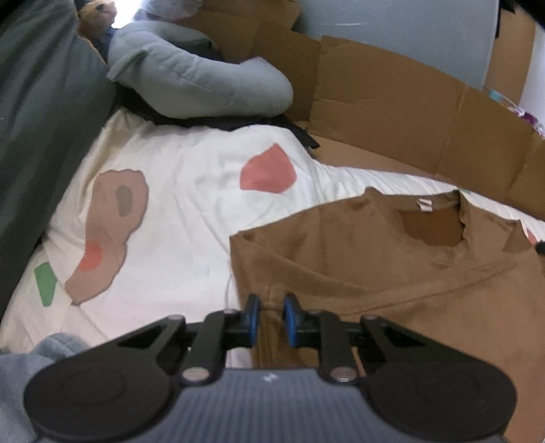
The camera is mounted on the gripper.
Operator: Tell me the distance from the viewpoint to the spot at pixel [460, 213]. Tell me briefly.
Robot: Close to 30.1 cm.
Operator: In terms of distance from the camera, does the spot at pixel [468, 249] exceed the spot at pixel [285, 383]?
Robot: Yes.
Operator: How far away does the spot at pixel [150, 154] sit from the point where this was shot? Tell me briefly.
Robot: 24.7 cm, roughly.
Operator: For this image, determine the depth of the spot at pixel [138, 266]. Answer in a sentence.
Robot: It's roughly 20.5 cm from the lens.
